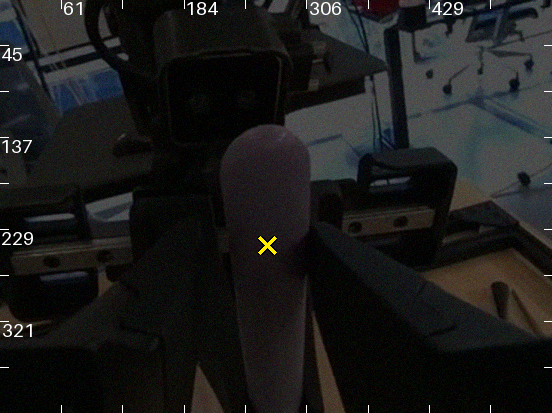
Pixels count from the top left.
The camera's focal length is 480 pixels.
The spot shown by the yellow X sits 0.7cm from the gripper's fingertips.
